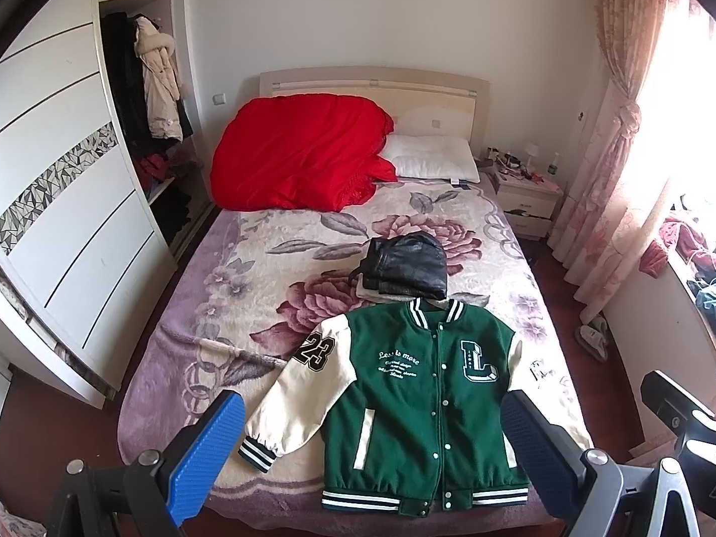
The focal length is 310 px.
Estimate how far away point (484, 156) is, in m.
1.53
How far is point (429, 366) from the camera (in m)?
0.69
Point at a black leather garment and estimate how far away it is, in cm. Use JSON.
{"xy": [405, 269], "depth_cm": 79.2}
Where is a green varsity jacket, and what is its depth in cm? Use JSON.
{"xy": [420, 402], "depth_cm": 61.7}
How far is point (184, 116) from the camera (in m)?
1.24
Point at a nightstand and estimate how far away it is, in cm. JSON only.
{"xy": [528, 199], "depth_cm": 145.7}
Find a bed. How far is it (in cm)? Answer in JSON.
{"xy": [219, 362], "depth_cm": 68.3}
